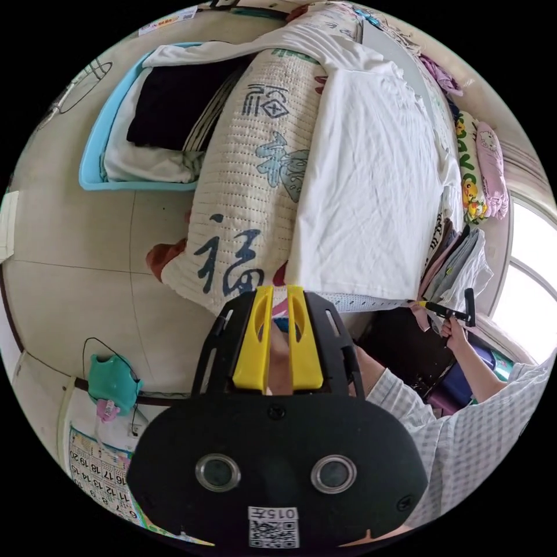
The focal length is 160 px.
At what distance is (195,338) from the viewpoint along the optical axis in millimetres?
784

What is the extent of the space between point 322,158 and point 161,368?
118.3 cm

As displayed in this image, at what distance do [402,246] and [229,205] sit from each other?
1.261ft

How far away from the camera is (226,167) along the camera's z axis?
0.165m

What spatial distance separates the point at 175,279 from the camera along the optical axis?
0.242 m

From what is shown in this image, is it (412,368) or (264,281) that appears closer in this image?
(264,281)

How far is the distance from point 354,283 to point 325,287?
2.88 inches

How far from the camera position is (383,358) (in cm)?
122.6

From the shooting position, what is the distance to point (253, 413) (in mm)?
45

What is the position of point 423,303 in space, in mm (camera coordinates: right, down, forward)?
(554, 78, 490)

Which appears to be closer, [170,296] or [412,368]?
[170,296]

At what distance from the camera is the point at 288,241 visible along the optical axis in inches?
8.54

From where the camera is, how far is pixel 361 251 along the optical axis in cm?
27.2

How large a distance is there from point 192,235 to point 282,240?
0.422 ft

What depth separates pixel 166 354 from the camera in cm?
73.2

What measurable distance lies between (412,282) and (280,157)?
0.515m

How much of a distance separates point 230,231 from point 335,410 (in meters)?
0.198

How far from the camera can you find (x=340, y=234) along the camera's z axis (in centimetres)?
24.0

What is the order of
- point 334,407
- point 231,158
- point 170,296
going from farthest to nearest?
point 170,296, point 231,158, point 334,407

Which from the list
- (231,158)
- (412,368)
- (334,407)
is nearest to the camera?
(334,407)

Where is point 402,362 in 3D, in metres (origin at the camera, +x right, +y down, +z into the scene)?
(1.040, 0.675, 1.076)

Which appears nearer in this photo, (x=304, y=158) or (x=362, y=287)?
(x=304, y=158)

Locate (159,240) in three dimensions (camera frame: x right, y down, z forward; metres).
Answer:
(-0.489, -0.174, 0.533)
